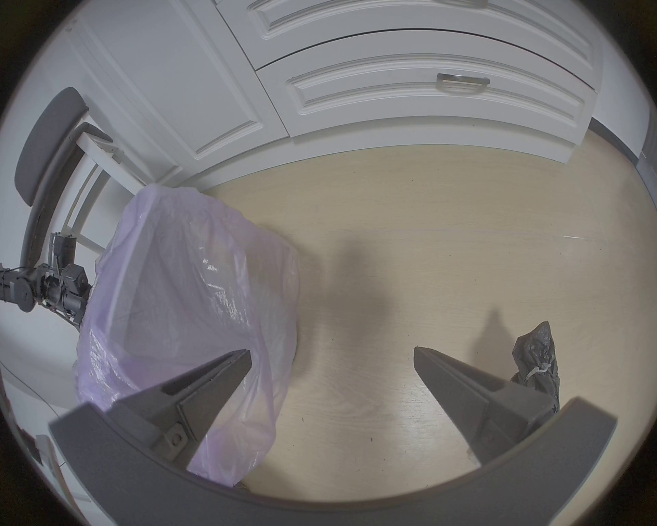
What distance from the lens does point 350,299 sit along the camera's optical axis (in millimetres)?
267

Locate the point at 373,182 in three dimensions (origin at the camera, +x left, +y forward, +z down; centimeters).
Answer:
(-9.6, 34.8, -17.0)

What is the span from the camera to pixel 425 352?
0.261 feet

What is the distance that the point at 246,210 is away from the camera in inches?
17.61

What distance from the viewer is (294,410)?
0.711 feet

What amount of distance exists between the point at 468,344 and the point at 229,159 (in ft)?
2.379

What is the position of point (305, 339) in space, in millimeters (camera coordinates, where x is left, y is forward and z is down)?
(35, 261, 118)

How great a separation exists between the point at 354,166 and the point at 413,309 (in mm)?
335

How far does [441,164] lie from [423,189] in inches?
3.84

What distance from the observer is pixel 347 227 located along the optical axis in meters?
0.322

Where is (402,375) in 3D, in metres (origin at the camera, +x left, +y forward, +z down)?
(-0.097, 0.199, 0.147)

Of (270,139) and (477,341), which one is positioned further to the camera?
(270,139)

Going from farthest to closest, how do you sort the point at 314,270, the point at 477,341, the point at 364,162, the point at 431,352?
the point at 364,162 > the point at 314,270 > the point at 477,341 > the point at 431,352

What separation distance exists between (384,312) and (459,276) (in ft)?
0.407

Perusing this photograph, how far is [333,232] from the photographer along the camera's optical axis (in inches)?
12.87

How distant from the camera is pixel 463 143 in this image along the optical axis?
0.312 m

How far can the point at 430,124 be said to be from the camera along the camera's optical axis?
297 millimetres

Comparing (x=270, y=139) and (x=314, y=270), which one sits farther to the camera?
(x=270, y=139)

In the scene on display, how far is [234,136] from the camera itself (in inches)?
15.32

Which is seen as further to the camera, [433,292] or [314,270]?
[314,270]

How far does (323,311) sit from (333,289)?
38 millimetres

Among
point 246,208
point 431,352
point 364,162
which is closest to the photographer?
point 431,352

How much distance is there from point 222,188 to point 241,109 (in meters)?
0.320
